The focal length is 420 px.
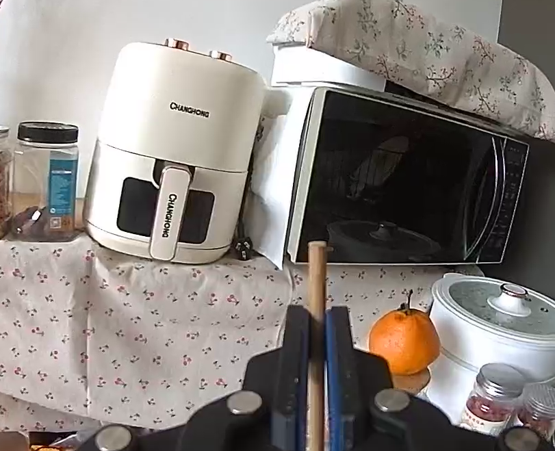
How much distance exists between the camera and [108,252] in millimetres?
561

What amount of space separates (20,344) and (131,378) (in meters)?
0.173

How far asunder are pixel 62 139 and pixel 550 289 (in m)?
0.970

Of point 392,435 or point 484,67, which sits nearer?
point 392,435

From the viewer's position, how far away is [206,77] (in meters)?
0.523

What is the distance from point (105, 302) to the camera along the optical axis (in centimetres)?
54.8

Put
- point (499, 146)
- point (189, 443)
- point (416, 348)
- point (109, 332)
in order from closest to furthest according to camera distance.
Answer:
point (189, 443) → point (416, 348) → point (109, 332) → point (499, 146)

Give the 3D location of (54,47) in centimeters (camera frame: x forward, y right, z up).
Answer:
(66.4, -42.9, 32.8)

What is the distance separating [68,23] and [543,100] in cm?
89.6

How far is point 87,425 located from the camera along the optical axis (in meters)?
0.540

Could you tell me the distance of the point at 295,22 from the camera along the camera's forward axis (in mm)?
620

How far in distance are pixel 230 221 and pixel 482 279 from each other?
416 millimetres

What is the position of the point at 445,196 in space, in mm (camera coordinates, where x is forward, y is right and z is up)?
(653, 275, 47)

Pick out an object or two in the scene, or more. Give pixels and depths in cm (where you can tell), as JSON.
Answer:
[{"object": "light wooden chopstick", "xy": [315, 440]}, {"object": "air fryer", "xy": [171, 159], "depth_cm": 53.2}]

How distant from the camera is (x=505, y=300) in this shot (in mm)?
515

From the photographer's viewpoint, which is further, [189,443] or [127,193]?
[127,193]

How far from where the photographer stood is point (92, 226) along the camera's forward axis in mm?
559

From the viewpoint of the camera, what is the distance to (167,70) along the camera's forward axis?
0.508 metres
